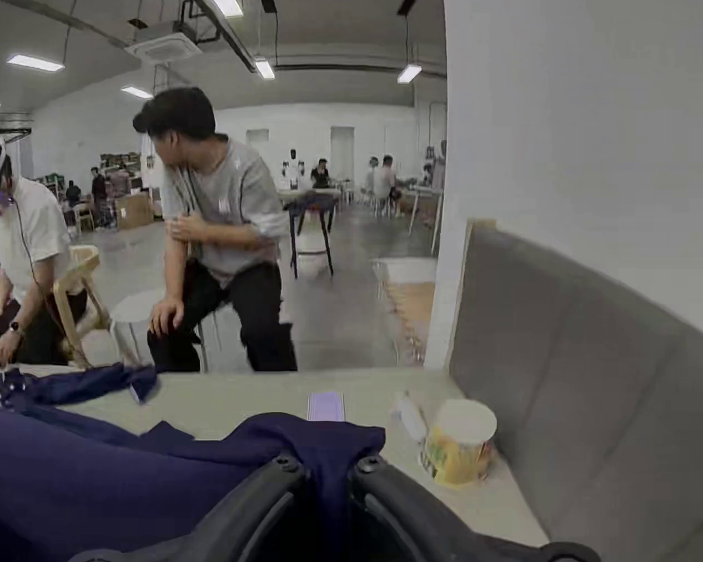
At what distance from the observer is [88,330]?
960 mm

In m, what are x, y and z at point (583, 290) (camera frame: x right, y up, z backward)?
(0.298, -0.006, -0.336)

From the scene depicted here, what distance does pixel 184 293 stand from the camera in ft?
3.216

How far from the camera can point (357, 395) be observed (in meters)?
0.671

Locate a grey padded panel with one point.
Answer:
(633,395)

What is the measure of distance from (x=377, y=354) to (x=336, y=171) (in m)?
5.988

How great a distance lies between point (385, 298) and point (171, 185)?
1.832 meters

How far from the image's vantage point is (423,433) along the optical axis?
1.754 ft

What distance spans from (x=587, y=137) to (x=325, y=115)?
7442 millimetres

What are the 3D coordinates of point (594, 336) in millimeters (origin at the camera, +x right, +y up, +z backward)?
(298, -61, -309)

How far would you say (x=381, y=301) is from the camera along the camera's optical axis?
2.458 meters

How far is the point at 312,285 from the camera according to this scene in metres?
2.791

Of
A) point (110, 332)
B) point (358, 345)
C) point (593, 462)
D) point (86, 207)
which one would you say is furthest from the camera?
point (86, 207)

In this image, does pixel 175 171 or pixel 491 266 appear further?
pixel 175 171

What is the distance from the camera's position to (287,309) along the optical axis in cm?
233.3

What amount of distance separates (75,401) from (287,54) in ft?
27.787

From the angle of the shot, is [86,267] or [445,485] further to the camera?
[86,267]

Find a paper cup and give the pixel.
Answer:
(459, 439)

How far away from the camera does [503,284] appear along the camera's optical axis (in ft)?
1.714
